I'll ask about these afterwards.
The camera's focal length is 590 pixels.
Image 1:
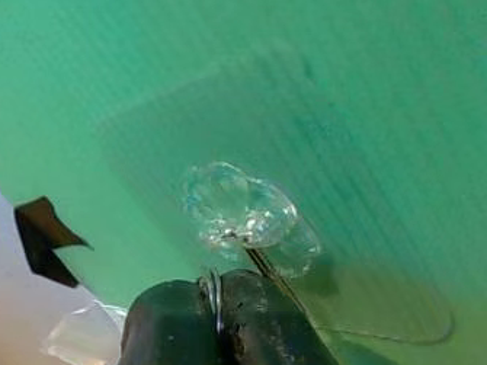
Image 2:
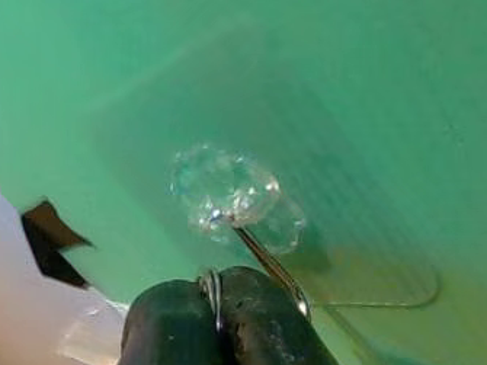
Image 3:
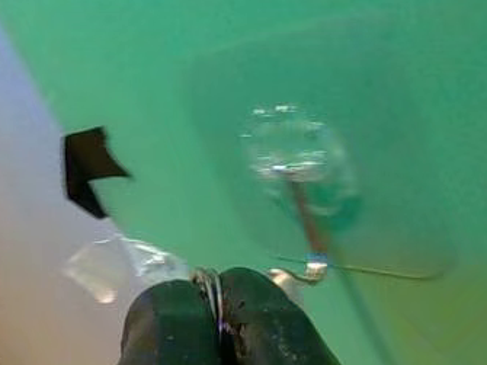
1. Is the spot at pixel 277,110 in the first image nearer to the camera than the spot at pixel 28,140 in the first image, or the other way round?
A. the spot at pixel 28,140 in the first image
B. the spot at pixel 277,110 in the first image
B.
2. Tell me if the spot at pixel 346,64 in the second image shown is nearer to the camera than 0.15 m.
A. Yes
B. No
A.
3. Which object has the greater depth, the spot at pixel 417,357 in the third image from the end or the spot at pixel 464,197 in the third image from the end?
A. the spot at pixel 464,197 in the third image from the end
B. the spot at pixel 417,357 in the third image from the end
B.
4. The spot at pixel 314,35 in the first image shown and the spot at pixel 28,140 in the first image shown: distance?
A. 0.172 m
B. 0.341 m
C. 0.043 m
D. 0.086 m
D.
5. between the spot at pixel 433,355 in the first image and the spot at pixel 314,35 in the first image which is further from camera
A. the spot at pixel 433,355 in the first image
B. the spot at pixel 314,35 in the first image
A.
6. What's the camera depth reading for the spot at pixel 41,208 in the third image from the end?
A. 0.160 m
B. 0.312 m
A.
